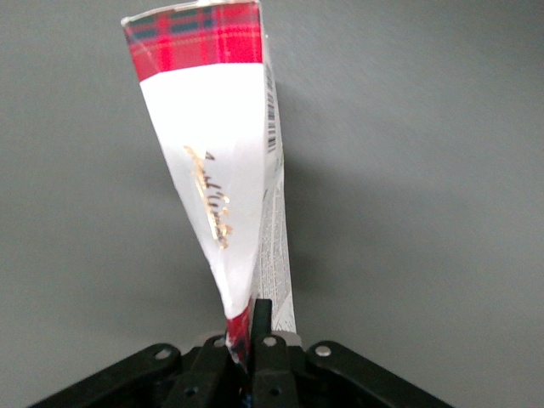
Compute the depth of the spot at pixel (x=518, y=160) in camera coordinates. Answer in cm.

23.3cm

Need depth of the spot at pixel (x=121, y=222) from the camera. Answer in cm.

25.9cm

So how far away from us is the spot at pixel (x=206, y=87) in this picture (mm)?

102mm

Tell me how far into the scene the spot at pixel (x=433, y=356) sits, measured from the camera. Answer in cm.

27.6cm

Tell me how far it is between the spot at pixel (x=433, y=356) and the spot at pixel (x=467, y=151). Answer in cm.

17.1cm

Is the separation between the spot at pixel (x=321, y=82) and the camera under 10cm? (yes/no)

no

